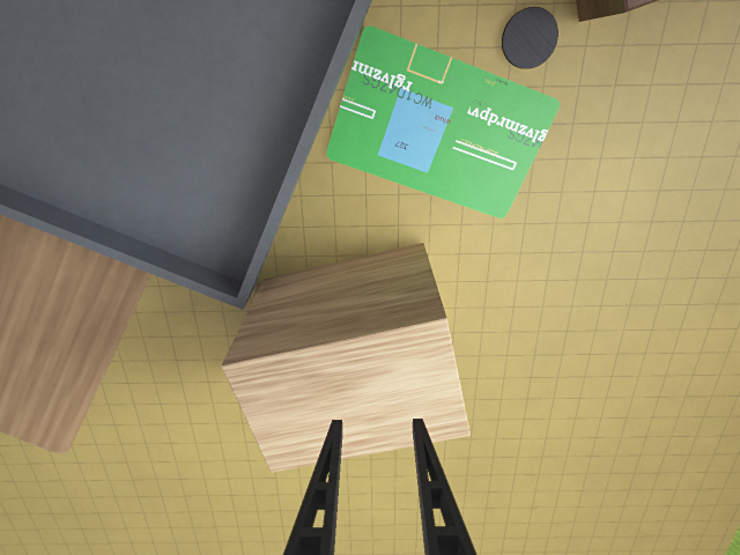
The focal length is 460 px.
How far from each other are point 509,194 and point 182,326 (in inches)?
6.81

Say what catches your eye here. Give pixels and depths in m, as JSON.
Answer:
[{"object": "coin", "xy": [530, 37], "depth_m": 0.177}, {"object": "card", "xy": [438, 124], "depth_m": 0.191}, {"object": "block", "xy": [347, 359], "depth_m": 0.157}]

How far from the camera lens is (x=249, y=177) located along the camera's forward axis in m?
0.198

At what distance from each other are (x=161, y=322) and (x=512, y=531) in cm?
25.7

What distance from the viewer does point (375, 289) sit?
0.182 metres

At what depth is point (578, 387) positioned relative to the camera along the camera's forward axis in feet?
0.824

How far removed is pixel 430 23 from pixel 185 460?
26.6 centimetres

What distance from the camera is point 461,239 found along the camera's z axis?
21.4 cm

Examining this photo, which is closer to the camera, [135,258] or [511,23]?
[511,23]

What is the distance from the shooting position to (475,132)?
19.3 centimetres

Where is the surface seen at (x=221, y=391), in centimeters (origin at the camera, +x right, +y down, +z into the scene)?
(-8.2, 6.3, 25.1)

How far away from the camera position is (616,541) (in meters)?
0.306

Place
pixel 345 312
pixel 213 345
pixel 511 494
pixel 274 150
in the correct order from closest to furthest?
pixel 345 312, pixel 274 150, pixel 213 345, pixel 511 494

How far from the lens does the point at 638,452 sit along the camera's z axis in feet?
0.892

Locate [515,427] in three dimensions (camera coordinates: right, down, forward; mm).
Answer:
(84, 86, 263)

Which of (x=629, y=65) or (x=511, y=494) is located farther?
(x=511, y=494)

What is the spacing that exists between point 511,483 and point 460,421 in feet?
0.481

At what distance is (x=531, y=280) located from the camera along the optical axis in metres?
0.223
